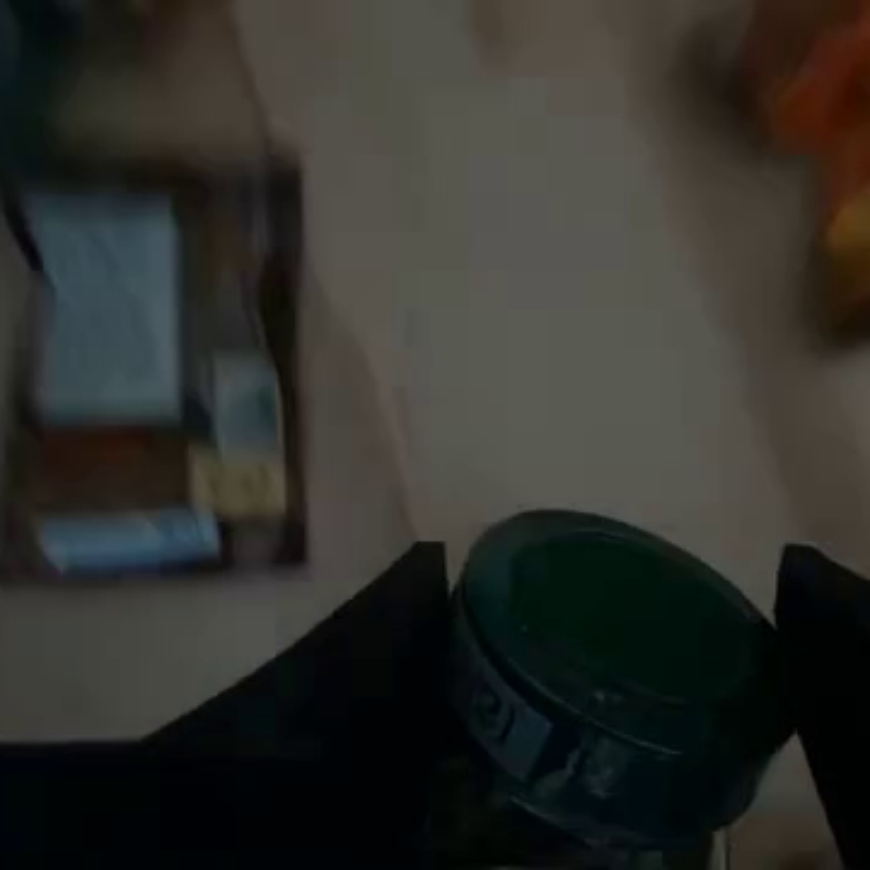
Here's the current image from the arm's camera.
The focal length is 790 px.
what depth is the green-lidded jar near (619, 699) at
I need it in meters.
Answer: Its depth is about 0.084 m.
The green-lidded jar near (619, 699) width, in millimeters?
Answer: About 38 mm.
